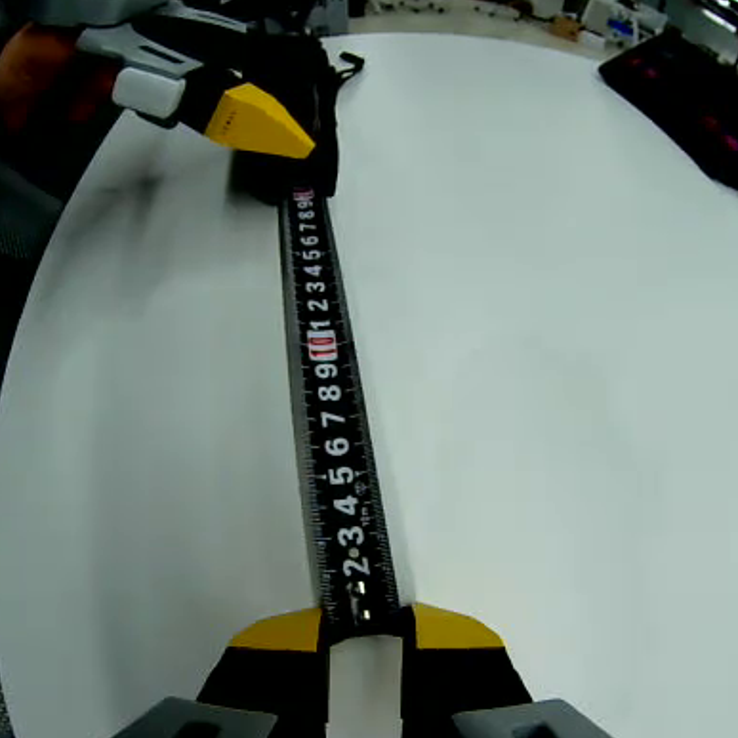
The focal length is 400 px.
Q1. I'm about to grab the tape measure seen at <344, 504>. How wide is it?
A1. approx. 0.9 inches

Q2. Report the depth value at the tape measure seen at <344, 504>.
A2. approx. 4.6 inches

